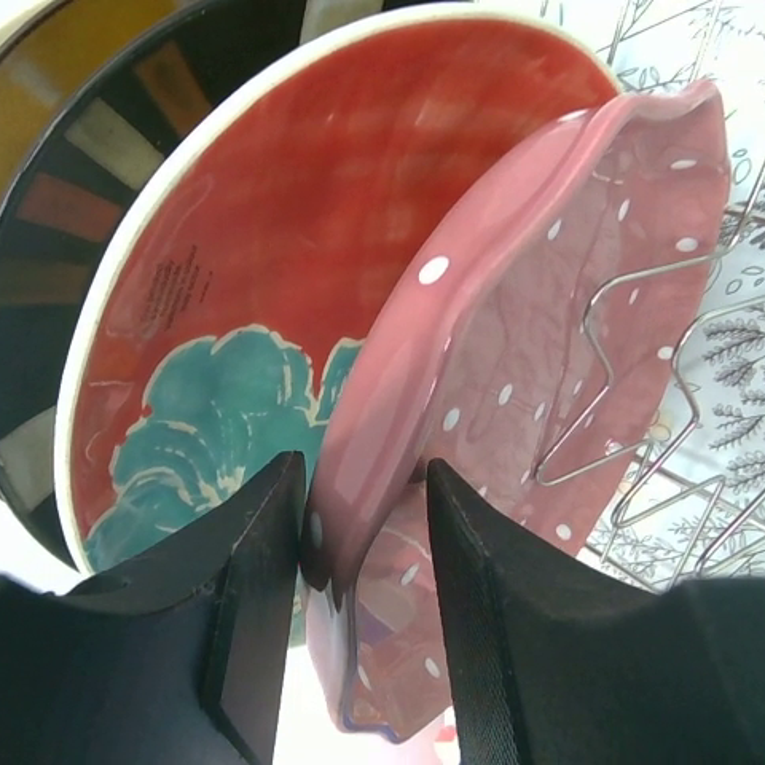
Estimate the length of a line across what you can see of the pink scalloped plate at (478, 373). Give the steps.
True span ≈ 15.9 cm
Opposite edges: (333, 706), (662, 96)
Apparent span = √((662 - 333)² + (706 - 96)²) = 693 px
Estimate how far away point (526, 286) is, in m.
0.17
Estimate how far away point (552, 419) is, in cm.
21.1
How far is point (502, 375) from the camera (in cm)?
17.5
